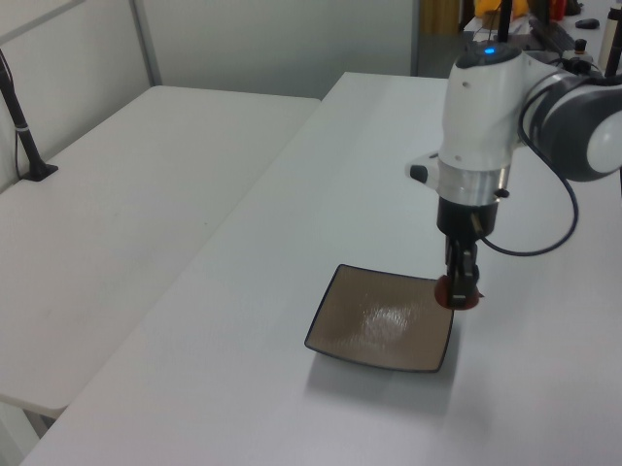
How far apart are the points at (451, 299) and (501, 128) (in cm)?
27.0
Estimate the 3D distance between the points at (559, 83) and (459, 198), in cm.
17.1
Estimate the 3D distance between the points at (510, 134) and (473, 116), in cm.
5.5
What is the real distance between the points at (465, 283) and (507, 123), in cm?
21.8
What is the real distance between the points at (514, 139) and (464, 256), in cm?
16.1
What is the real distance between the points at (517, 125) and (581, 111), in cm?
9.1
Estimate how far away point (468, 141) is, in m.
0.688
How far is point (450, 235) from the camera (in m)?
0.767
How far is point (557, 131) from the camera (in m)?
0.634
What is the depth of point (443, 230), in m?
0.773
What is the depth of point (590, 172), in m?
0.637
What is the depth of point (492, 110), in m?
0.662
